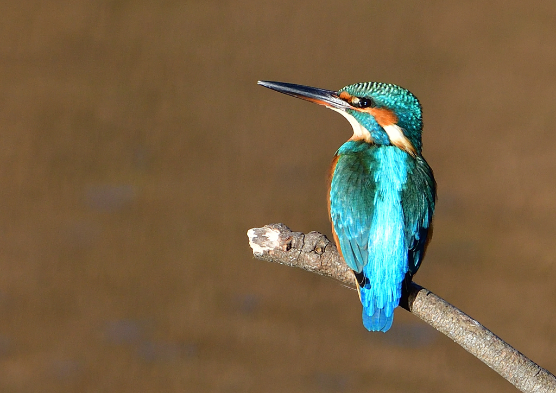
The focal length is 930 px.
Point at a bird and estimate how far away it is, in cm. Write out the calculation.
Pixel: (377, 189)
Endpoints: (364, 83), (391, 325)
Apparent span = √((391 - 364)² + (325 - 83)²) = 244 px
Real span ≈ 11.4 cm
Distance = focal length · real span / apparent span = 930 · 11.4 / 244 = 43.5 cm
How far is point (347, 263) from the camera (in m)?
0.421
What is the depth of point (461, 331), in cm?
38.6
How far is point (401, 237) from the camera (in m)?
0.420
